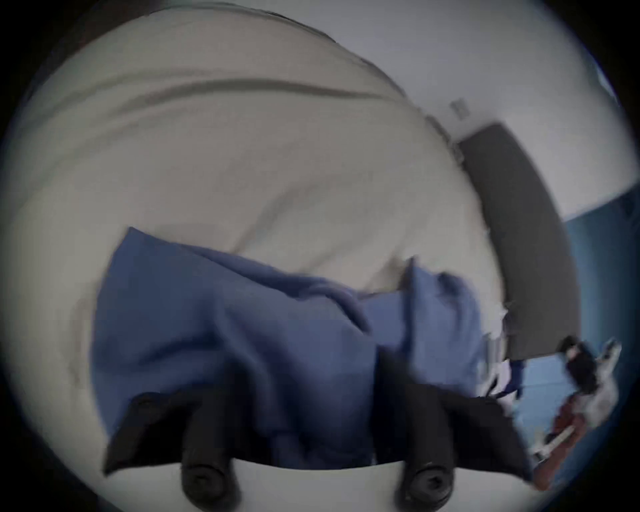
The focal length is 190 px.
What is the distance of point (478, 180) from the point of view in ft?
2.859

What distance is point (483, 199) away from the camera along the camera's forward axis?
0.835 meters

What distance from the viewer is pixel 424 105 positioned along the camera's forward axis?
830 millimetres

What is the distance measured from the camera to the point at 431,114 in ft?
2.704

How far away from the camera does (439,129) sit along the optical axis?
72.4 cm

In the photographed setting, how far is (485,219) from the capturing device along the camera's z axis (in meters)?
0.677

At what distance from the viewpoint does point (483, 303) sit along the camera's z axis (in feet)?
1.173
